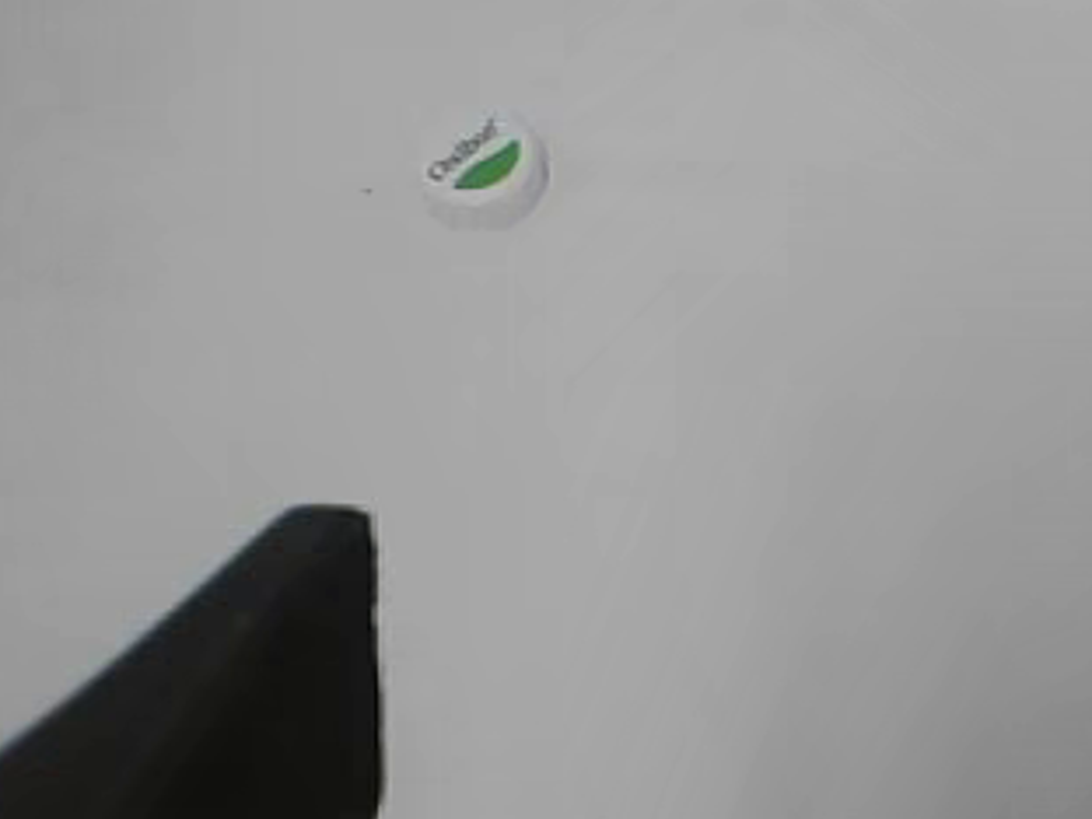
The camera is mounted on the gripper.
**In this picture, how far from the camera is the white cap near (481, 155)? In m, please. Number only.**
0.428

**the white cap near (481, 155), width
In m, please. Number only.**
0.031

